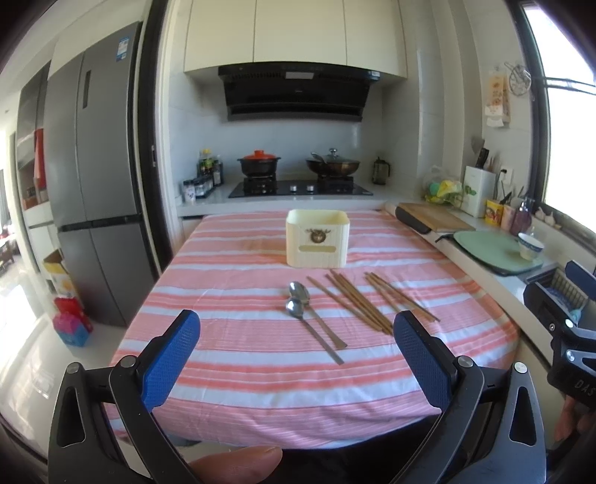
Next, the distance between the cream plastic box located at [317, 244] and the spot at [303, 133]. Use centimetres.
114.3 cm.
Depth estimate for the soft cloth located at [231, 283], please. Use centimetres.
54.6 cm.
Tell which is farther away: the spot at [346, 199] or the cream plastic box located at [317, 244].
The spot at [346, 199].
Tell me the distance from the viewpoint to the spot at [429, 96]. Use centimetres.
92.1 cm.
